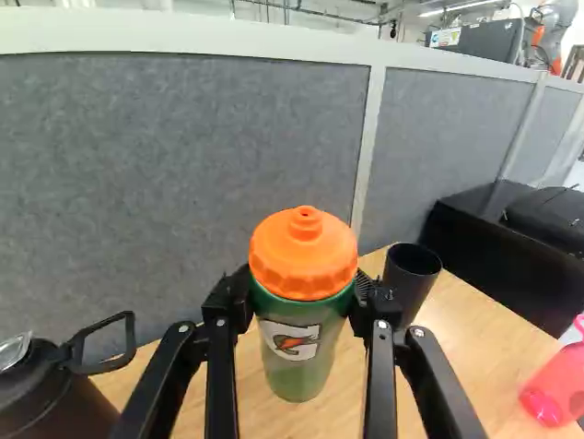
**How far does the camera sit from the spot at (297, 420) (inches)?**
Looks like 12.4 in.

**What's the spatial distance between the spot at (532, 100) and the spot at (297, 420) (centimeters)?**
130.6 cm or so.

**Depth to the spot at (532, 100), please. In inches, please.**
Roughly 31.7 in.

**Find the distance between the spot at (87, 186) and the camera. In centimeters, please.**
30.9 cm from the camera.

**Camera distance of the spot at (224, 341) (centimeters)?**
About 11.0 cm from the camera.

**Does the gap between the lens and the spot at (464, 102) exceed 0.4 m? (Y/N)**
Y

